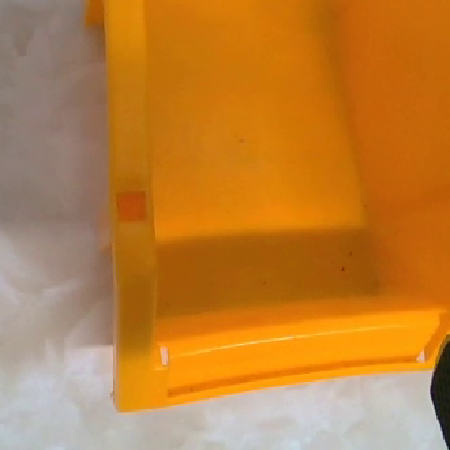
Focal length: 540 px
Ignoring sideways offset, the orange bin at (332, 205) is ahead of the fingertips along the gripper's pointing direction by 4.8 in.
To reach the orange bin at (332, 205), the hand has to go right.
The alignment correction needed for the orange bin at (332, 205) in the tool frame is 2.7 in right and 1.6 in down.
